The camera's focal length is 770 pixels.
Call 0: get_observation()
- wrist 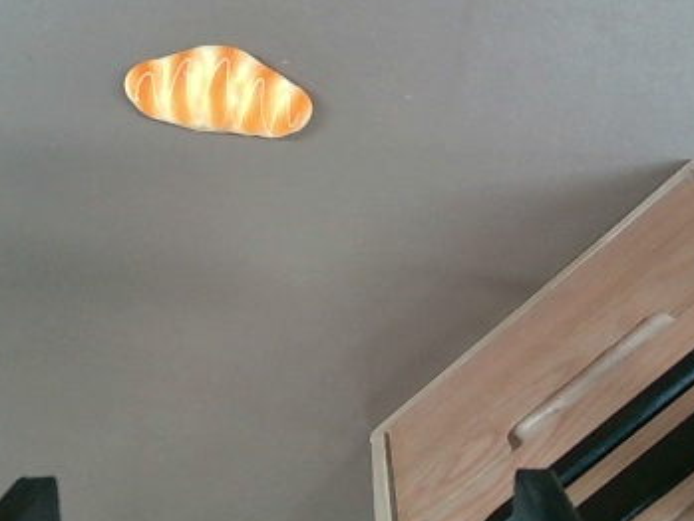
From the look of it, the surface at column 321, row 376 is 24.7 inches from the camera.
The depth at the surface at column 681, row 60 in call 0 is 22.3 inches.
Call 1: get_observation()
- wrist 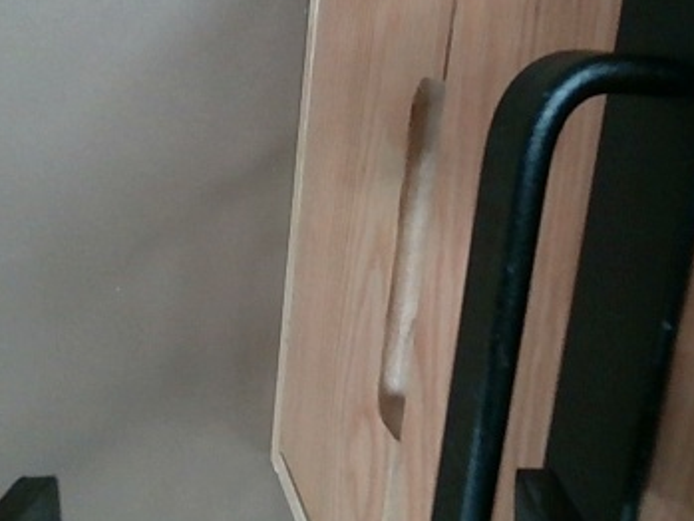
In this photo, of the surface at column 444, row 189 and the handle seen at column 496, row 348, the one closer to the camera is the handle seen at column 496, row 348.
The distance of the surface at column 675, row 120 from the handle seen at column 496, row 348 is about 2.1 inches.
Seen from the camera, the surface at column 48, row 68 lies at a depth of 13.4 inches.
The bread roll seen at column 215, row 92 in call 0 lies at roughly 21.4 inches from the camera.
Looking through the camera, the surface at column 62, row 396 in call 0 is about 24.9 inches away.
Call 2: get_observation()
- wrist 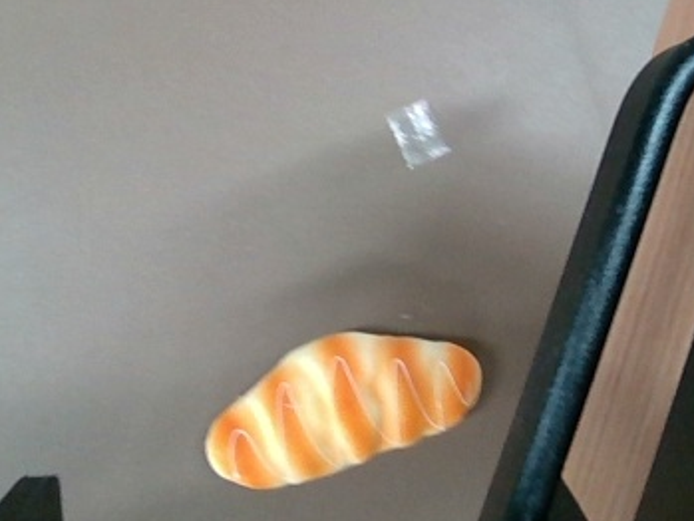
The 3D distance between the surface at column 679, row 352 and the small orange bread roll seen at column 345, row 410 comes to 8.7 inches.
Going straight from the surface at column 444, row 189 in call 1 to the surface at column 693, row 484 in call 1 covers 4.4 inches.
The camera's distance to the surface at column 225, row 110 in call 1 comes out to 14.6 inches.
